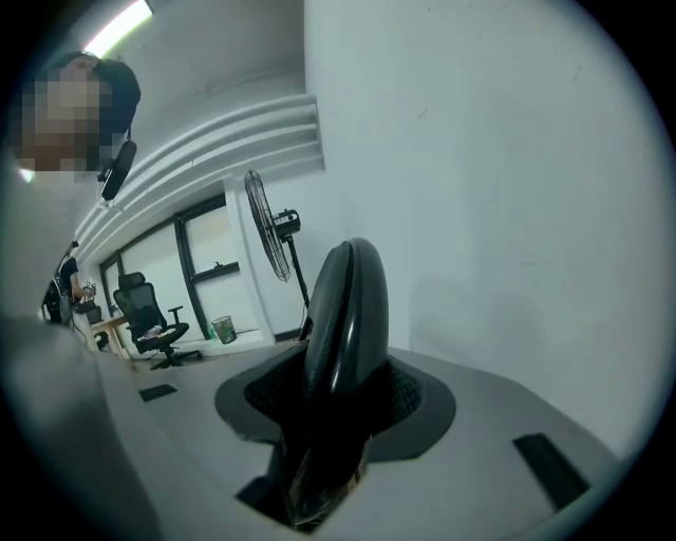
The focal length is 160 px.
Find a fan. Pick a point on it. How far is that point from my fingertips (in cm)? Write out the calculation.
Where the fingertips would meet: at (328, 343), depth ≈ 10.7 cm
Fan: at (276, 229), depth ≈ 99.6 cm
Forward = object depth - fingertip depth = 99.6 - 10.7 = 88.9 cm
Right of the fingertips ≈ -40.1 cm
Down from the fingertips ≈ -30.4 cm
Distance = sqrt(forward^2 + right^2 + down^2) = sqrt(88.9^2 + (-40.1)^2 + (-30.4)^2) = 102.2 cm
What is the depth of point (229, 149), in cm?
114.8
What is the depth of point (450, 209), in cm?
25.5
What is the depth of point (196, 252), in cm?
157.0
